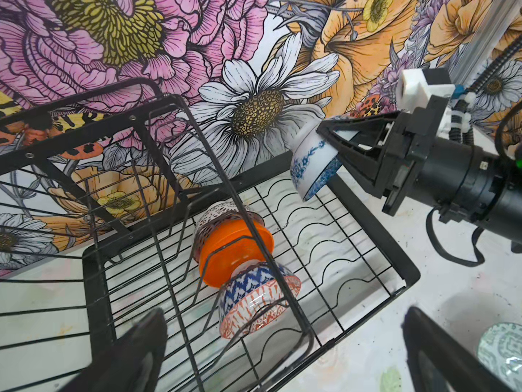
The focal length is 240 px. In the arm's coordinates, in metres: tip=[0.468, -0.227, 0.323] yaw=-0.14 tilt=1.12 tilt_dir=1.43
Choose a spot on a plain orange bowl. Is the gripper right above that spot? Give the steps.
Plain orange bowl: at (234, 250)
Spot straight below the gripper: (286, 366)
Gap right in the image ≈ -0.069 m
Gap up in the image ≈ 0.119 m
Image right, in the arm's axes = (cos(yaw), sin(yaw)) = (cos(-0.14), sin(-0.14)) = (0.990, -0.140)
Image up, in the arm's axes = (-sin(yaw), cos(yaw)) = (0.140, 0.990)
Move = gap right × image right + gap up × image up = -0.069 × (0.990, -0.140) + 0.119 × (0.140, 0.990) = (-0.052, 0.127) m
New position = tip + move = (0.468, -0.227) + (-0.052, 0.127) = (0.416, -0.100) m
Length of the move = √((-0.052)² + 0.127²) = 0.137 m
Lined up (within 0.02 m)? 0.137 ≥ 0.02, so no
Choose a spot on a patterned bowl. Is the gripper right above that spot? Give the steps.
Patterned bowl: at (259, 306)
Spot straight below the gripper: (286, 366)
Gap right in the image ≈ -0.029 m
Gap up in the image ≈ 0.049 m
Image right, in the arm's axes = (cos(yaw), sin(yaw)) = (cos(-0.14), sin(-0.14)) = (0.990, -0.140)
Image up, in the arm's axes = (-sin(yaw), cos(yaw)) = (0.140, 0.990)
Move = gap right × image right + gap up × image up = -0.029 × (0.990, -0.140) + 0.049 × (0.140, 0.990) = (-0.022, 0.053) m
New position = tip + move = (0.468, -0.227) + (-0.022, 0.053) = (0.446, -0.174) m
Length of the move = √((-0.022)² + 0.053²) = 0.057 m
Lined up (within 0.02 m)? 0.057 ≥ 0.02, so no
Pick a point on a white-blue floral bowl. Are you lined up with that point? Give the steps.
White-blue floral bowl: at (308, 168)
Spot straight below the gripper: (286, 366)
Gap right in the image ≈ 0.027 m
Gap up in the image ≈ 0.154 m
Image right, in the arm's axes = (cos(yaw), sin(yaw)) = (cos(-0.14), sin(-0.14)) = (0.990, -0.140)
Image up, in the arm's axes = (-sin(yaw), cos(yaw)) = (0.140, 0.990)
Move = gap right × image right + gap up × image up = 0.027 × (0.990, -0.140) + 0.154 × (0.140, 0.990) = (0.048, 0.149) m
New position = tip + move = (0.468, -0.227) + (0.048, 0.149) = (0.516, -0.078) m
Length of the move = √(0.048² + 0.149²) = 0.157 m
Lined up (within 0.02 m)? 0.157 ≥ 0.02, so no
